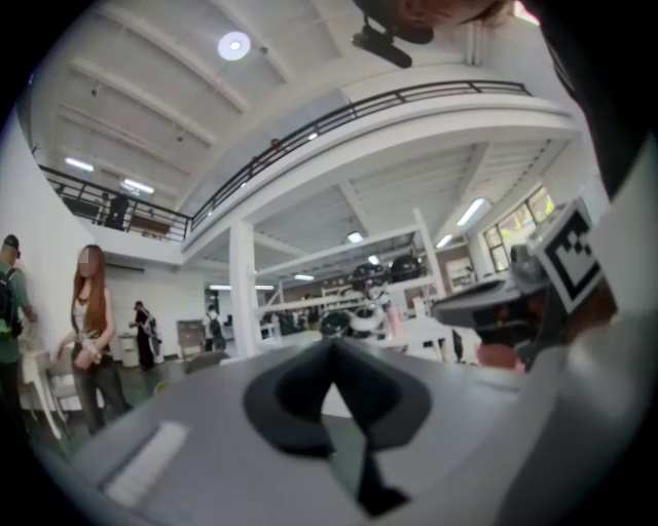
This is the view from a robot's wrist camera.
Let me know the depth of the spot at pixel (x=358, y=292).
1.19 m
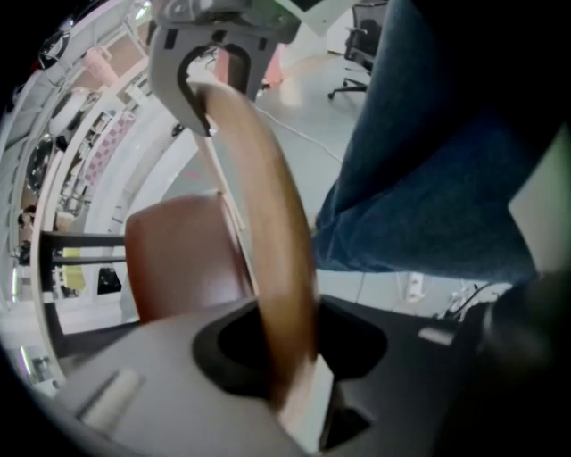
Let me know the depth of the spot at pixel (x=349, y=297).
0.64 m
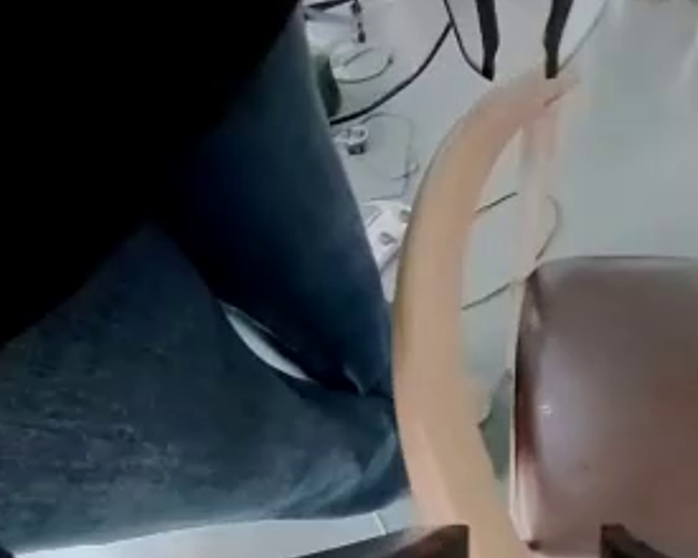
Let me know the depth of the spot at pixel (x=635, y=173).
0.90 m
